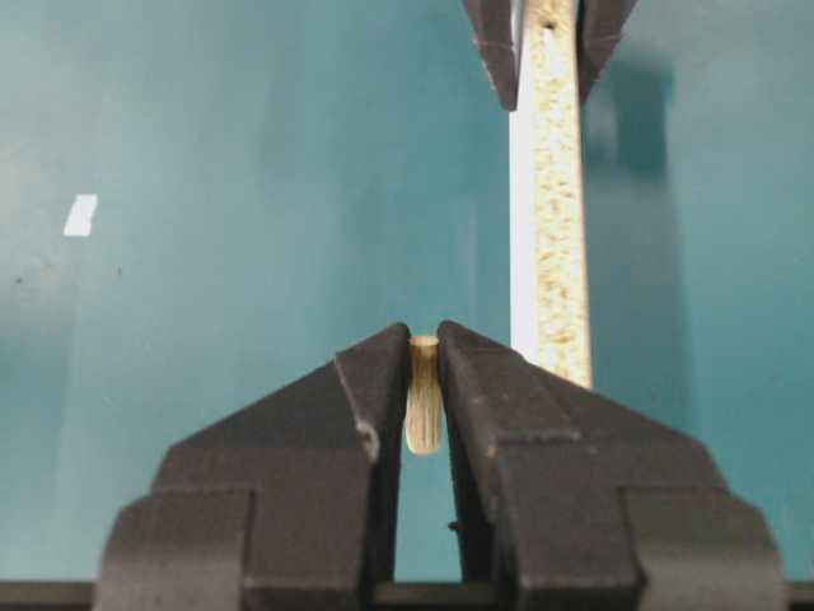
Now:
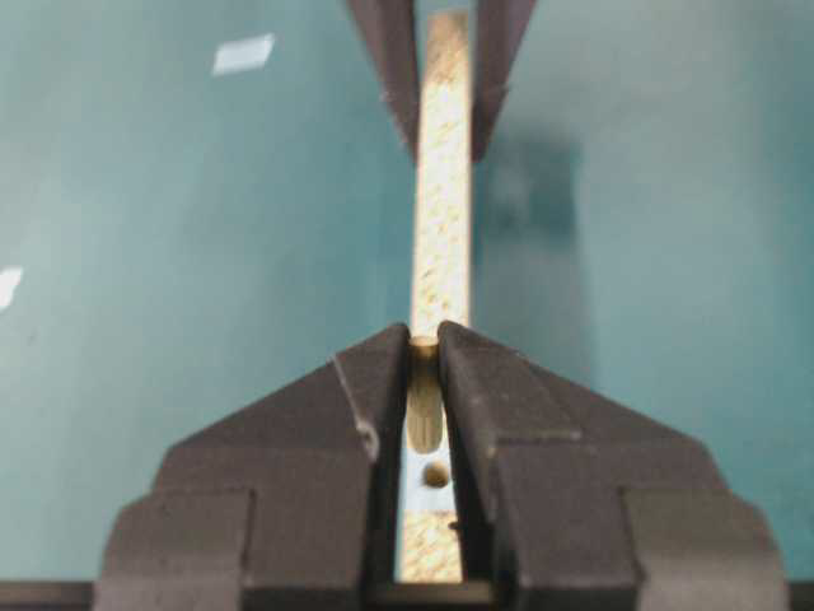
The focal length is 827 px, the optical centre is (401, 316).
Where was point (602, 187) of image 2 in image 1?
[693, 122]
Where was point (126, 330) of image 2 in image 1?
[214, 265]
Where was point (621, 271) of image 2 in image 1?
[711, 220]
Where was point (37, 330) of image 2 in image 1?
[122, 262]
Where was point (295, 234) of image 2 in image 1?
[377, 163]
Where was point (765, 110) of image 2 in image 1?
out of view
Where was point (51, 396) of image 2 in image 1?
[149, 334]
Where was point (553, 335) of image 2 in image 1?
[645, 287]
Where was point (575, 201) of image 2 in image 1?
[666, 138]
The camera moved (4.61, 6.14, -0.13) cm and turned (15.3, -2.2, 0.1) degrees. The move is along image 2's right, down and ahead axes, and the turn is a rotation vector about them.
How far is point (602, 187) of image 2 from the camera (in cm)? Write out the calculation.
Same point in image 1: (693, 122)
Lens distortion: small
Without the rotation = (693, 122) rotated by (-15.3, 2.2, -0.1) degrees = (721, 345)
Disparity in y = 345 - 187 = 158 px
Pixels from centre = 345 - 316 = 29 px
Depth = (focal length · move down - pixels from centre · move ahead) / disparity = (827 · 6.14 - 29 · (-0.13)) / 158 = (5077.78 - (-3.77)) / 158 = 5081.55 / 158 = 32.2 cm
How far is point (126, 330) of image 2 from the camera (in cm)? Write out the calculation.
Same point in image 1: (214, 265)
Lens distortion: small
Without the rotation = (214, 265) rotated by (-15.3, 2.2, -0.1) degrees = (244, 488)
Disparity in y = 488 - 330 = 158 px
Pixels from centre = 488 - 316 = 172 px
Depth = (focal length · move down - pixels from centre · move ahead) / disparity = (827 · 6.14 - 172 · (-0.13)) / 158 = (5077.78 - (-22.36)) / 158 = 5100.14 / 158 = 32.3 cm
